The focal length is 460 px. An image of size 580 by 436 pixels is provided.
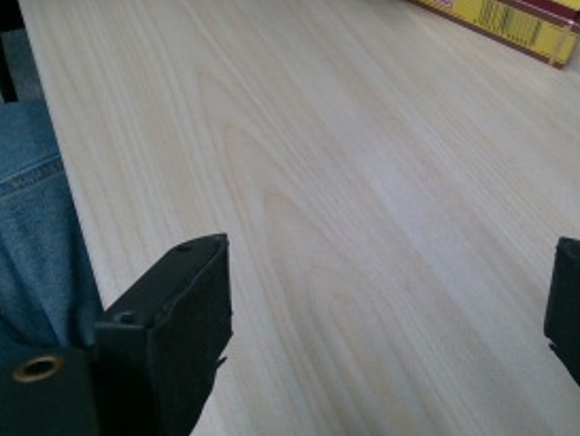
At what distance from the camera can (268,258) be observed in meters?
0.170

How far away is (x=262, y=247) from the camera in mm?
173

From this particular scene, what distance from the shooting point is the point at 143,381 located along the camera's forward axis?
0.068m

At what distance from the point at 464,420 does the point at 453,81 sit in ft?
0.499

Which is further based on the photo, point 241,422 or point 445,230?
point 445,230

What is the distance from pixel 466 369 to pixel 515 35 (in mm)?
169

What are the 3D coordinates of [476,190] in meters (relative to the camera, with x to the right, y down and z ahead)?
(0.074, -0.011, 0.177)

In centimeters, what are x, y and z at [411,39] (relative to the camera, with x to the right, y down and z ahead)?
(6.3, -9.2, 23.4)

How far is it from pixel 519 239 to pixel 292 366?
0.309 ft

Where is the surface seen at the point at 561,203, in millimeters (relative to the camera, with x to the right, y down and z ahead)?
(106, -6, 169)

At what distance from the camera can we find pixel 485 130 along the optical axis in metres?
0.194

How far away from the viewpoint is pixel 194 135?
209 mm

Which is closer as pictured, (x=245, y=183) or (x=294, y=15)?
(x=245, y=183)

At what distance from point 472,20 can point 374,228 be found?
0.445 ft

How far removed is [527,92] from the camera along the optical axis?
0.205 meters

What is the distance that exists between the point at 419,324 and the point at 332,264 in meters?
0.037

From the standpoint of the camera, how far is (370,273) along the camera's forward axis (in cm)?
16.2

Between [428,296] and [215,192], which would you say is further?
[215,192]

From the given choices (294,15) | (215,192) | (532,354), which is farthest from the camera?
(294,15)

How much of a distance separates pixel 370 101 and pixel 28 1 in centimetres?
20.6

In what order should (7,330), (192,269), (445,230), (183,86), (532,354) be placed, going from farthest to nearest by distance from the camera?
(7,330)
(183,86)
(445,230)
(532,354)
(192,269)

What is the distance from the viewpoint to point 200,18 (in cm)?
25.9

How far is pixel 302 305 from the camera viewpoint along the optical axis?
158 mm
